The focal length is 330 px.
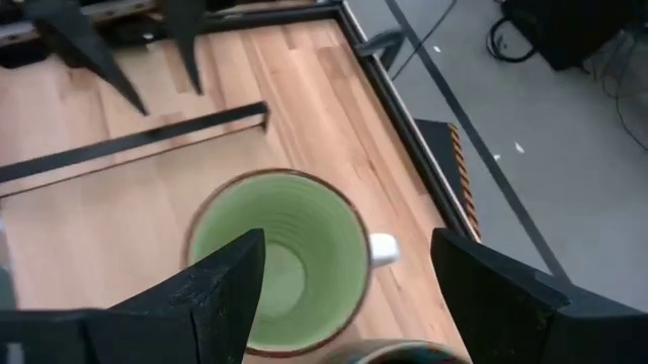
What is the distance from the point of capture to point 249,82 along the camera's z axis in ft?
1.617

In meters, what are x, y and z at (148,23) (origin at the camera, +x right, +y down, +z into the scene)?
(-0.245, -0.227, 0.460)

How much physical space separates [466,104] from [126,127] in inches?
68.55

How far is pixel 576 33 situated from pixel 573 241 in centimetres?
119.0

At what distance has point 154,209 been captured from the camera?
249 millimetres

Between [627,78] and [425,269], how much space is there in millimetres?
2667

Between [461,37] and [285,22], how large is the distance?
1815 millimetres

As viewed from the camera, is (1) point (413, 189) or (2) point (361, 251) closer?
(2) point (361, 251)

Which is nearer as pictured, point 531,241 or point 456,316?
point 456,316

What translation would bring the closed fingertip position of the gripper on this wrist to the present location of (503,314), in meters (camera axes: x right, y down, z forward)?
(0.029, 0.010, -0.038)

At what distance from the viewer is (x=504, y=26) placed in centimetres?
204.7

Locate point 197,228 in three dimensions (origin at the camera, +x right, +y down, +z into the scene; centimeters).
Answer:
(-5.7, 2.0, 15.0)

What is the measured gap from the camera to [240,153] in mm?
285

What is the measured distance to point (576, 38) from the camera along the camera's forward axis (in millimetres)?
1879

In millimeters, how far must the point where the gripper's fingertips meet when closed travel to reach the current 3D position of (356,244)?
59

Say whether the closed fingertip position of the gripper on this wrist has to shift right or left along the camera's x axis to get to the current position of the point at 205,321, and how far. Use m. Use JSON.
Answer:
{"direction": "left", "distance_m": 0.033}

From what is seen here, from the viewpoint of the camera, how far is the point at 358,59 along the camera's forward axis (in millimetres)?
555

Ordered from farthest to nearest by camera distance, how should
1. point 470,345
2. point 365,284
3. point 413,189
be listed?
point 413,189, point 365,284, point 470,345

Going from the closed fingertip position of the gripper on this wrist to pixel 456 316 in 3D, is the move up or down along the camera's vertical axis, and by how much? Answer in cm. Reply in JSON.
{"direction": "down", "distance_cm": 1.8}

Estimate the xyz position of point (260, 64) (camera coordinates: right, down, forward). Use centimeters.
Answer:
(-9.6, -18.8, 51.1)

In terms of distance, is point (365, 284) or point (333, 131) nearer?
point (365, 284)

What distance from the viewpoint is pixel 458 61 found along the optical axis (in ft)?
6.249

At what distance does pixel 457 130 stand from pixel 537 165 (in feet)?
1.538

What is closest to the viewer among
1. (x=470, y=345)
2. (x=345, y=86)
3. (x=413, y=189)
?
(x=470, y=345)

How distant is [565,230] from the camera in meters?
1.592

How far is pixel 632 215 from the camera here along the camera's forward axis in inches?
68.00

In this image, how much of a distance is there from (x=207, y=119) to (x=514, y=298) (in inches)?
9.24
